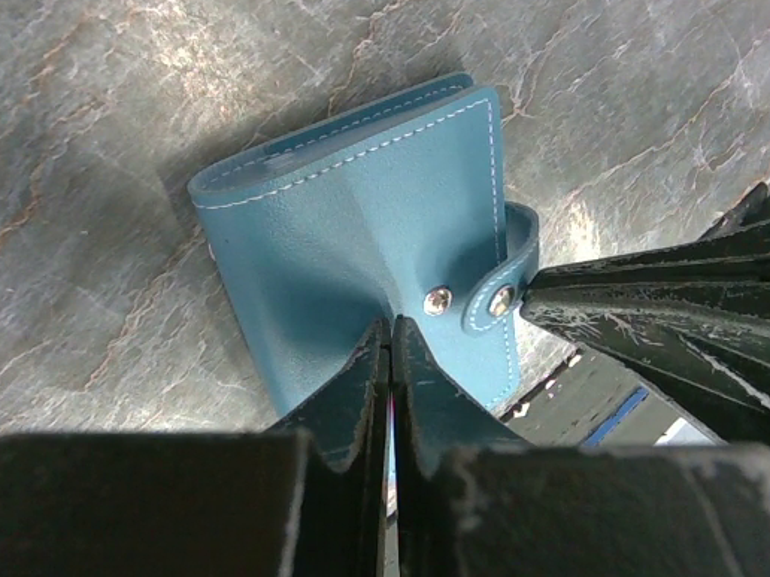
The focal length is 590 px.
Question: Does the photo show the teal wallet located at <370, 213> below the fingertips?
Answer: No.

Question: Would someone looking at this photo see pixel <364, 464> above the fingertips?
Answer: No.

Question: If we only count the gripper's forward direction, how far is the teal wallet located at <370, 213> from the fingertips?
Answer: Approx. 1.0 centimeters.

